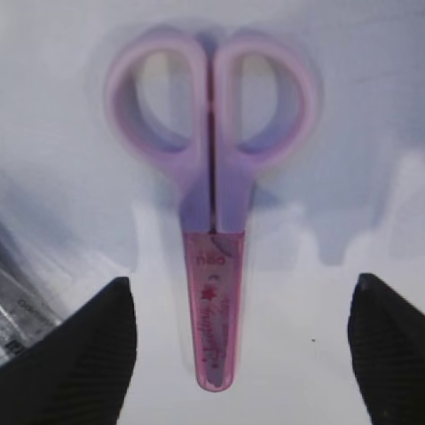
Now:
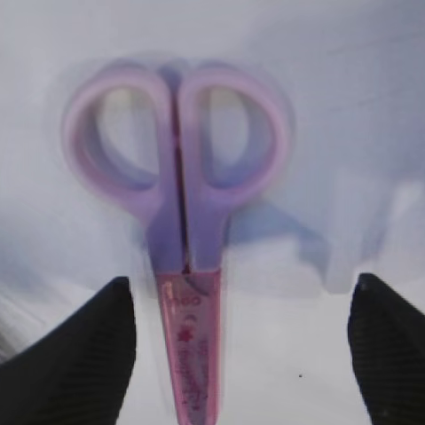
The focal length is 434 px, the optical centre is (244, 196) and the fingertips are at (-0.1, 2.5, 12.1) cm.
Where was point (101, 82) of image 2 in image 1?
[142, 45]
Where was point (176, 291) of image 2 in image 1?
[202, 250]
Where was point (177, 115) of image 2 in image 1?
[211, 81]
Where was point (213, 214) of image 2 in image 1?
[240, 178]
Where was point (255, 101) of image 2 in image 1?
[287, 69]
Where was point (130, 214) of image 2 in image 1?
[163, 174]
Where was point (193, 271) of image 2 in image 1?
[219, 232]
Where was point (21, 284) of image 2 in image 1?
[54, 239]
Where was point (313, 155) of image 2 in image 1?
[338, 125]
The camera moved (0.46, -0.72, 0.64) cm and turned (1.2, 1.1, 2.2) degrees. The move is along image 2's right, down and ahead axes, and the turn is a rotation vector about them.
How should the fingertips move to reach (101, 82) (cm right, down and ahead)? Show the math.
In image 1: (142, 45)
Lens distortion: small
With the camera's turn undone = (142, 45) rotated by (-1.2, -1.1, -2.2) degrees = (128, 59)
Parallax in x = 128 − 101 = 27 px
Pixels from centre = 128 − 244 = -116 px
Depth = (focal length × move right − pixels from centre × move ahead) / parallax = (434 × 0.46 − (-116) × 0.64) / 27 = (199.64 − (-74.24)) / 27 = 273.88 / 27 = 10.1 cm
Right of the camera = (x − centre x) × depth / focal length = (101 − 244) × 10.1 / 434 = -3.3 cm
Down from the camera = (y − centre y) × depth / focal length = (82 − 196) × 10.1 / 434 = -2.7 cm
From the fingertips = (right, down, depth) − fingertips = (-3.3, -2.7, 10.1) − (-0.1, 2.5, 12.1) = (-3.2, -5.2, -2.0) cm
Between the fingers? no
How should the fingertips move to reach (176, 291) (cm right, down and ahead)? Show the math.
In image 1: (202, 250)
Lens distortion: small
With the camera's turn undone = (202, 250) rotated by (-1.2, -1.1, -2.2) degrees = (196, 261)
Parallax in y = 261 − 291 = -30 px
Pixels from centre = 261 − 196 = 65 px
Depth = (focal length × move down − pixels from centre × move ahead) / parallax = (434 × (-0.72) − 65 × 0.64) / (-30) = (-312.48 − 41.6) / (-30) = -354.08 / (-30) = 11.8 cm
Right of the camera = (x − centre x) × depth / focal length = (176 − 244) × 11.8 / 434 = -1.8 cm
Down from the camera = (y − centre y) × depth / focal length = (291 − 196) × 11.8 / 434 = 2.6 cm
From the fingertips = (right, down, depth) − fingertips = (-1.8, 2.6, 11.8) − (-0.1, 2.5, 12.1) = (-1.7, 0.1, -0.3) cm
Between the fingers? yes
